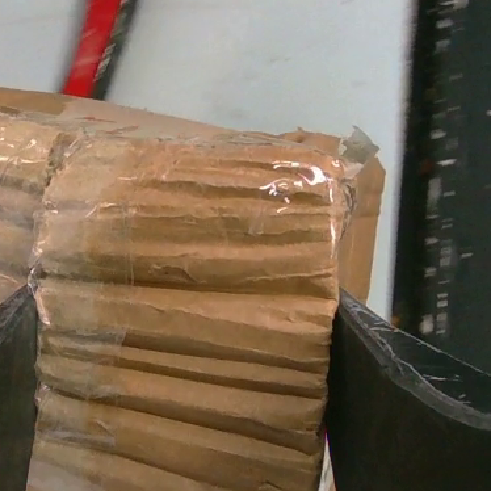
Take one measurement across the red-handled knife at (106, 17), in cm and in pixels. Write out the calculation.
Real size ≈ 3.0 cm
Opposite edges: (87, 12), (129, 23)
Apparent size = √((129 − 87)² + (23 − 12)²) = 43 px
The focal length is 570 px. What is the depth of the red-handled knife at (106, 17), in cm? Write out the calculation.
Distance = focal length × real size ÷ apparent size = 570 × 3.0 ÷ 43 = 39.8 cm
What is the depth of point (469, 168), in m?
0.326
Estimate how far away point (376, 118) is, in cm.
34.5
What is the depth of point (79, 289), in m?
0.137
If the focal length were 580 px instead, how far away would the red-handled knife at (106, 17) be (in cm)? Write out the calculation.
Distance = focal length × real size ÷ apparent size = 580 × 3.0 ÷ 43 = 40.5 cm
